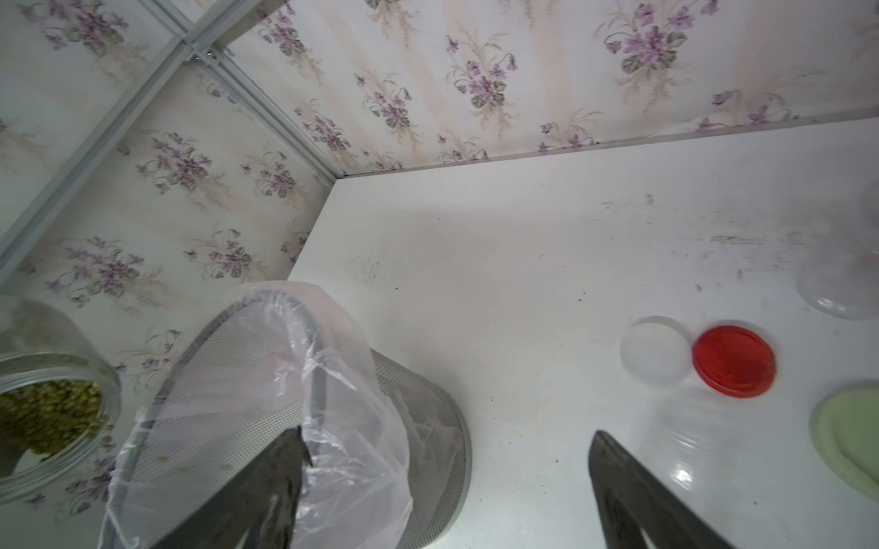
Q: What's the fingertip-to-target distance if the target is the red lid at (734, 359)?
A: 35.4cm
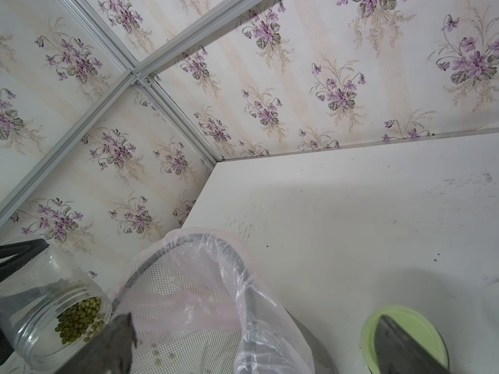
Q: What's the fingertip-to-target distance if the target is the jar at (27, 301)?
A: 23.9cm
